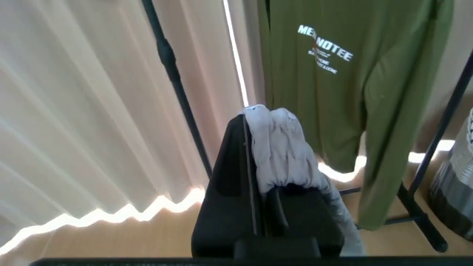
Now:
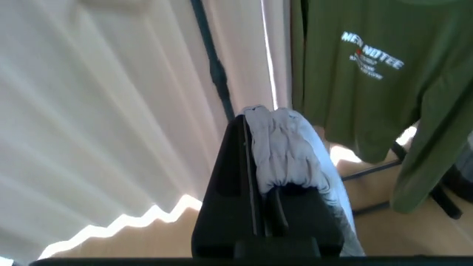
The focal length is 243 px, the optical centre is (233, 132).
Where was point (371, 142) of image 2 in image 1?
[334, 147]
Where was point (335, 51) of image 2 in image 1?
[295, 46]
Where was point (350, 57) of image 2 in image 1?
[309, 52]
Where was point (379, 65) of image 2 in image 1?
[332, 58]
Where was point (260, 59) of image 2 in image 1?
[228, 54]
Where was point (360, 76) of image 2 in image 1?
[317, 71]
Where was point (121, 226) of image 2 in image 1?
[95, 219]
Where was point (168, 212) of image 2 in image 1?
[142, 211]
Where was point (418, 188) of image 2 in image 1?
[378, 198]
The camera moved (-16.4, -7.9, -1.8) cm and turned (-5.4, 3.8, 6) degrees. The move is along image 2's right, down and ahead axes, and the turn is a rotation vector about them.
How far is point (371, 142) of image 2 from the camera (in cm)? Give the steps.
Same point in image 1: (334, 147)
Lens distortion: small
Without the rotation = (334, 147) rotated by (5.4, -3.8, -6) degrees = (315, 114)
Shift in x = 315 − 371 = -56 px
Pixels from centre = 315 − 233 = 82 px
Depth = (focal length × move right − pixels from centre × move ahead) / shift = (243 × (-16.4) − 82 × (-1.8)) / (-56) = (-3985.2 − (-147.6)) / (-56) = -3837.6 / (-56) = 68.5 cm
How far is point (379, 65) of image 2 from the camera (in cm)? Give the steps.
Same point in image 1: (332, 58)
Lens distortion: small
Without the rotation = (332, 58) rotated by (5.4, -3.8, -6) degrees = (307, 25)
Shift in x = 307 − 379 = -72 px
Pixels from centre = 307 − 233 = 74 px
Depth = (focal length × move right − pixels from centre × move ahead) / shift = (243 × (-16.4) − 74 × (-1.8)) / (-72) = (-3985.2 − (-133.2)) / (-72) = -3852 / (-72) = 53.5 cm
